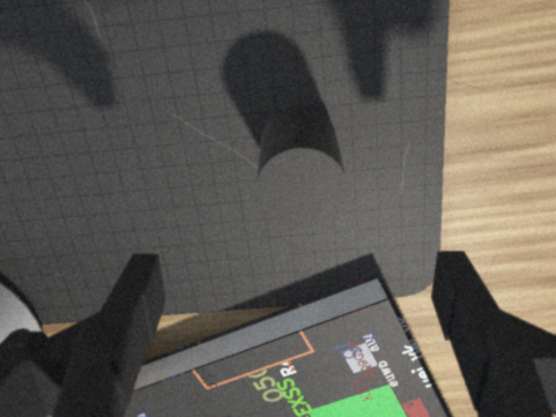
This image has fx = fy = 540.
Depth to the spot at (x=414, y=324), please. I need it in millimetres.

221 millimetres

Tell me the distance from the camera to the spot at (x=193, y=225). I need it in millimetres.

197 millimetres

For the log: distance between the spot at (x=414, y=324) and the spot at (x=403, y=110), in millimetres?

93 millimetres

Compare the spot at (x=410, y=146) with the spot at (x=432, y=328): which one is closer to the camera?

the spot at (x=410, y=146)

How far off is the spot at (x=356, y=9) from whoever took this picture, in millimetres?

158 millimetres

